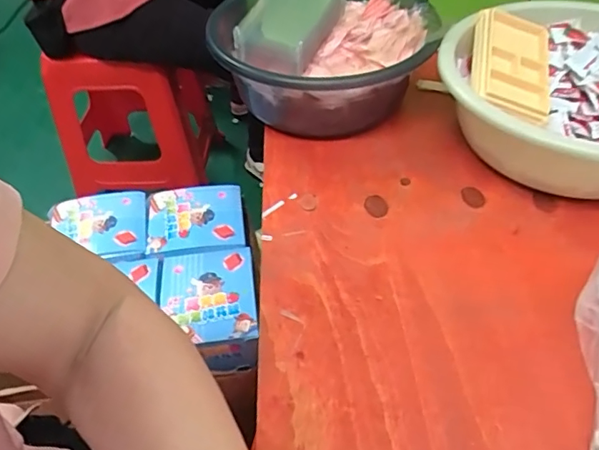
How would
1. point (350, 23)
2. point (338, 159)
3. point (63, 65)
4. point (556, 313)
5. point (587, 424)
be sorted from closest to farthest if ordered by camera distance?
point (587, 424), point (556, 313), point (338, 159), point (350, 23), point (63, 65)

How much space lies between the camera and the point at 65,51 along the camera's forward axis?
109.0cm

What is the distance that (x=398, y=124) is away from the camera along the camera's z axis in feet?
2.01

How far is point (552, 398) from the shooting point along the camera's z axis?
0.38 meters

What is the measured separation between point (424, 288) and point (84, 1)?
0.94 meters

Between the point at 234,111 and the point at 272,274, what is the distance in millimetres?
1306

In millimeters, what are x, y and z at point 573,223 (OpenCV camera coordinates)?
(264, -2, 495)

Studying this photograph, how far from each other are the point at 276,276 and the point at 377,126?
24.1 cm

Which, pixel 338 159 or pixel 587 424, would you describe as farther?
pixel 338 159

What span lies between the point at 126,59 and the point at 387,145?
81.1 centimetres

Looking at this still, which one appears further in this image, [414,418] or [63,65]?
[63,65]

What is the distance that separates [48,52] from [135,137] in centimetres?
61.1

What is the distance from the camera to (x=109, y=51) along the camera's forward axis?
1139 mm

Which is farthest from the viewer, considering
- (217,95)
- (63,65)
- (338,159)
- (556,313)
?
(217,95)

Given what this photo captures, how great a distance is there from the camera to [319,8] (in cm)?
65.1

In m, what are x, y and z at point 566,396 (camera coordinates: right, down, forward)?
(0.194, 0.124, 0.377)

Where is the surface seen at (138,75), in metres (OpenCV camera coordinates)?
(-0.369, -0.342, 1.138)

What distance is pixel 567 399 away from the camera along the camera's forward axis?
0.38 m

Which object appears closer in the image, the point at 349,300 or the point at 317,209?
the point at 349,300

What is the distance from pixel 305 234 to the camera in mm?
495

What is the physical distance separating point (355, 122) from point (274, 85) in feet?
0.38

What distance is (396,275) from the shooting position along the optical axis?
45.6 centimetres

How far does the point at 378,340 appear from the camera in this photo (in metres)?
0.42
